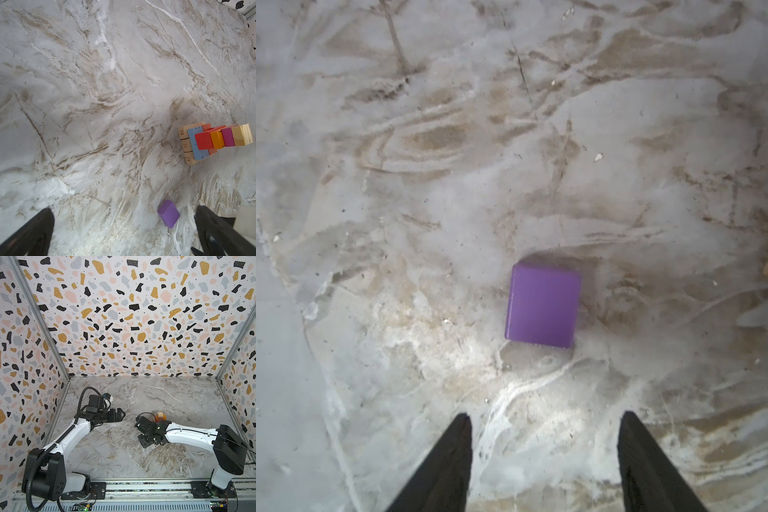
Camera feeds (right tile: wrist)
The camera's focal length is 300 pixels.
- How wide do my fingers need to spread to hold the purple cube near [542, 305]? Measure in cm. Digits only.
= 3.0
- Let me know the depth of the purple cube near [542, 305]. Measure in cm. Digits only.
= 12.5
